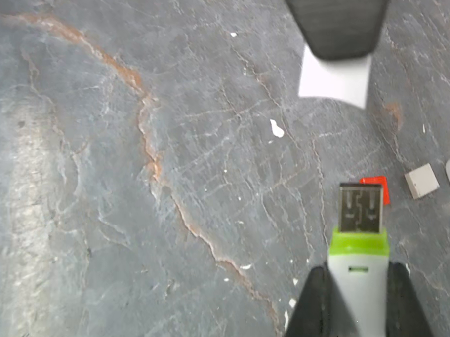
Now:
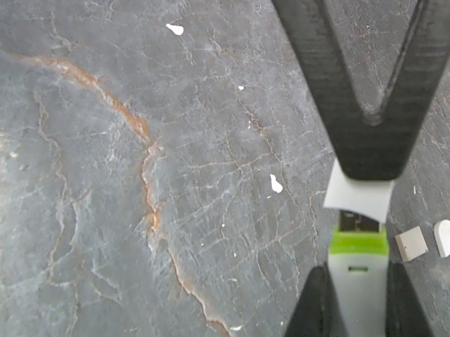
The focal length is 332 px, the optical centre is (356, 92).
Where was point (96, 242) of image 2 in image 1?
[99, 191]
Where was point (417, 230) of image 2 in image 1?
[427, 168]
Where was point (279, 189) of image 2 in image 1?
[280, 133]
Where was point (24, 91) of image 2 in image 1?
[12, 50]
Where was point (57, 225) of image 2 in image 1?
[60, 177]
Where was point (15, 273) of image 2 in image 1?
[24, 223]
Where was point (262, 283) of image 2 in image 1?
[268, 224]
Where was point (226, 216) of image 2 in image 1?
[228, 162]
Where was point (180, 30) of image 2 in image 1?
out of view
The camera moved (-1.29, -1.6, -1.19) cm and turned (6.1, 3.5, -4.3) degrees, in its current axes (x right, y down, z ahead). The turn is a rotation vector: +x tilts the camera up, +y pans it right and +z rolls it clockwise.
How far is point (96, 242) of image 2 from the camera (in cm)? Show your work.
In image 1: (99, 191)
Lens distortion: small, but non-square pixels can throw off triangulation
Depth by eye ≈ 16.2 cm
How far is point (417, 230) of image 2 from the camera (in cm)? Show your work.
In image 1: (427, 168)
Lens distortion: small, but non-square pixels can throw off triangulation
Depth by eye ≈ 23.0 cm
